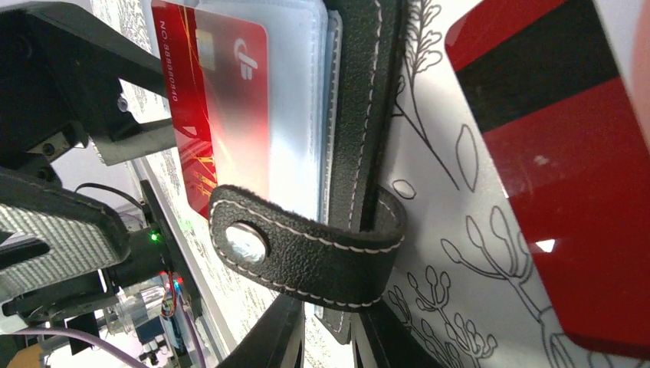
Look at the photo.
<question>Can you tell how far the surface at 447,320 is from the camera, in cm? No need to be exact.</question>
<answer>7 cm from the camera.</answer>
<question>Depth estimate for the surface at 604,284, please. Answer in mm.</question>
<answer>About 45 mm from the camera.</answer>
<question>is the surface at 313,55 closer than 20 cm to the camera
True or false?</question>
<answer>true</answer>
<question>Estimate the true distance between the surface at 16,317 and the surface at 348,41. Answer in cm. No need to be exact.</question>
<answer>Roughly 40 cm.</answer>
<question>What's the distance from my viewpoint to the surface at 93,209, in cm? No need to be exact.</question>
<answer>Somewhere near 7 cm.</answer>
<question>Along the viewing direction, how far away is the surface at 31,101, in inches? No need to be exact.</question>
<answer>Somewhere near 5 in.</answer>
